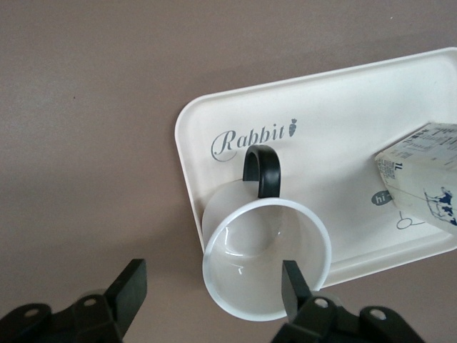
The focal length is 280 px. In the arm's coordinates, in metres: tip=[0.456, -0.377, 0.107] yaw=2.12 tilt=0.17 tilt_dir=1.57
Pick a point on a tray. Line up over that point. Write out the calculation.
Tray: at (329, 136)
Going straight down, the gripper lands at: (209, 256)
Error right in the image: about 0.129 m
Error up in the image: about 0.077 m
Image right, in the arm's axes = (cos(yaw), sin(yaw)) = (cos(2.12), sin(2.12)) = (-0.522, 0.853)
Image up, in the arm's axes = (-sin(yaw), cos(yaw)) = (-0.853, -0.522)
Move = error right * image right + error up * image up = 0.129 * (-0.522, 0.853) + 0.077 * (-0.853, -0.522) = (-0.133, 0.070) m
New position = tip + move = (0.456, -0.377) + (-0.133, 0.070) = (0.323, -0.307) m
Length of the move = sqrt((-0.133)^2 + 0.070^2) = 0.150 m
Lined up before the move (within 0.02 m)? 0.150 >= 0.02, so no
